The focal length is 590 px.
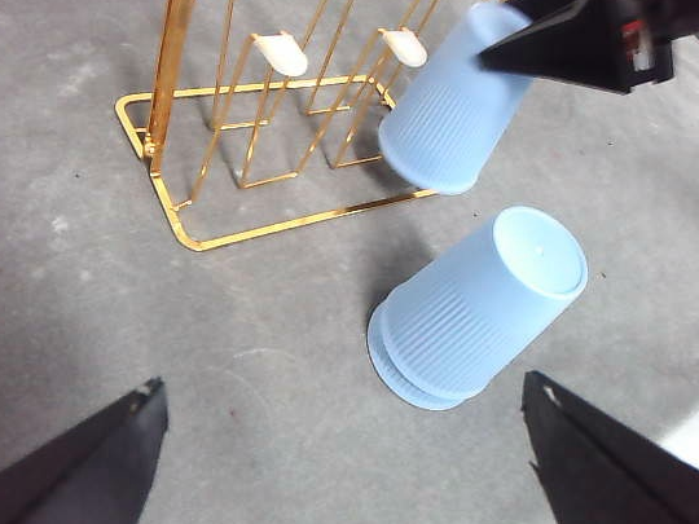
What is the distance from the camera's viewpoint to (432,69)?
384 millimetres

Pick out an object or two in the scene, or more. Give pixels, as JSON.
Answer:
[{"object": "cupholder", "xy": [181, 96]}]

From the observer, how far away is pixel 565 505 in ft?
0.34

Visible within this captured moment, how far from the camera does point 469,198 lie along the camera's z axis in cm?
50.0

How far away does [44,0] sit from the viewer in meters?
0.43

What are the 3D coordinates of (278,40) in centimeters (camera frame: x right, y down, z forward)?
(-3.4, -10.6, 28.1)

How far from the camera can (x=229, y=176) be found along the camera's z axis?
1.351 feet

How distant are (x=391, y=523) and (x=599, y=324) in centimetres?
25.4

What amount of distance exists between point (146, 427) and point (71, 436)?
17 millimetres

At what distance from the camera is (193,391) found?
327 mm

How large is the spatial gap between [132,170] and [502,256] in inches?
9.57

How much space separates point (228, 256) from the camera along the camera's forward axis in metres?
0.38

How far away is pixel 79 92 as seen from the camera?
39.7 centimetres

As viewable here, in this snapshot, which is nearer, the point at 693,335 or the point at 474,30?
the point at 474,30

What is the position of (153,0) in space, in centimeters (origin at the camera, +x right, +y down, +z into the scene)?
(-15.8, -21.1, 47.2)

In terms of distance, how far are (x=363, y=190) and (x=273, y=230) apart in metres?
0.09

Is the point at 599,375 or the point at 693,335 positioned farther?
the point at 693,335

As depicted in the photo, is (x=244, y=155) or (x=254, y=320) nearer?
(x=254, y=320)
